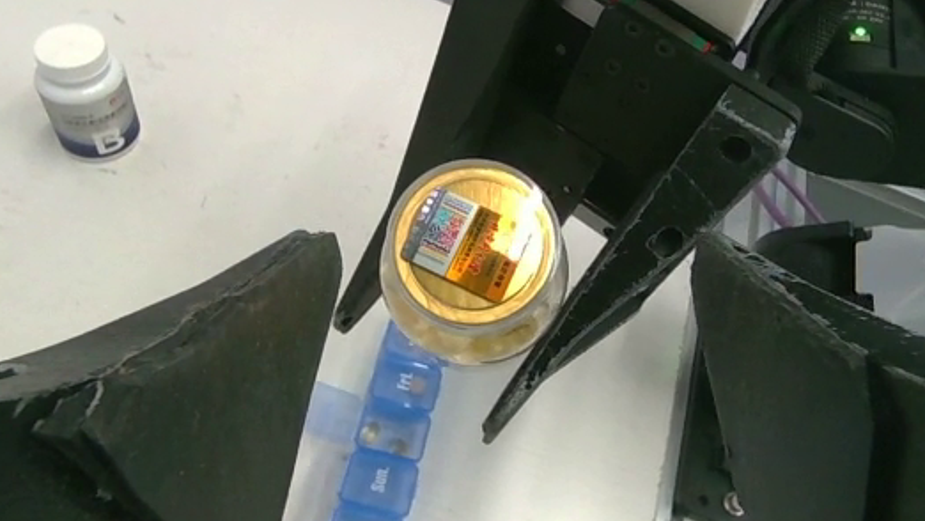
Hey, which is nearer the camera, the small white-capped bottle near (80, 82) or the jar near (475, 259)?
jar
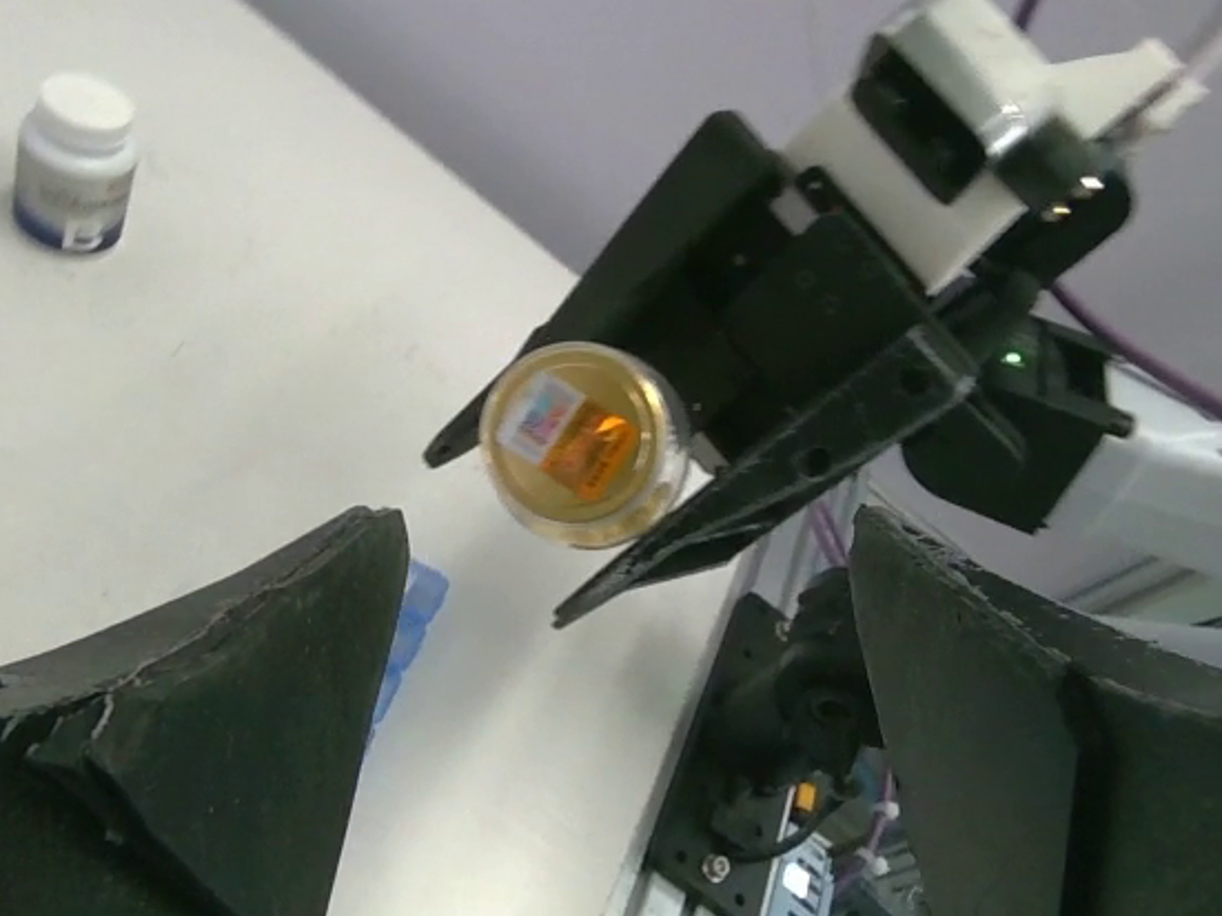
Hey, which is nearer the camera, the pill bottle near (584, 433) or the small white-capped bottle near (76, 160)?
pill bottle
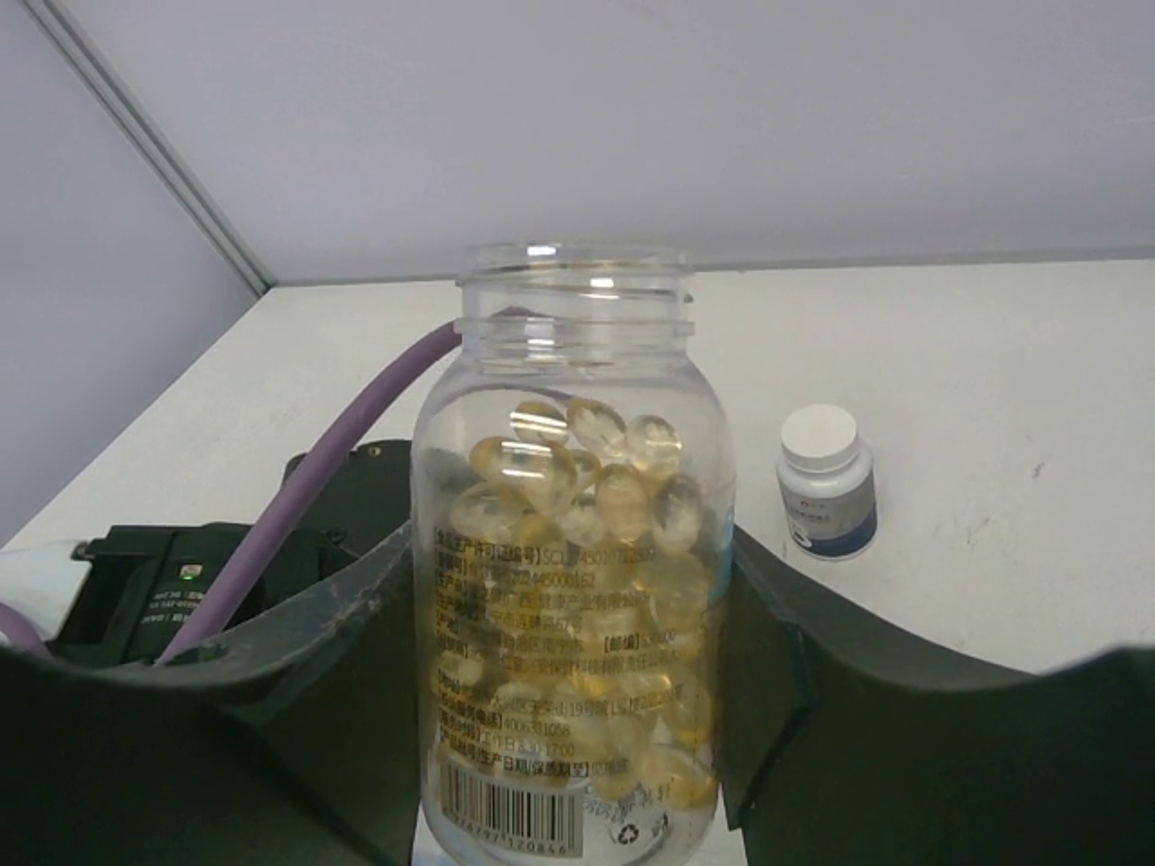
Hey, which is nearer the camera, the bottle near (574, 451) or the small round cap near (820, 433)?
bottle
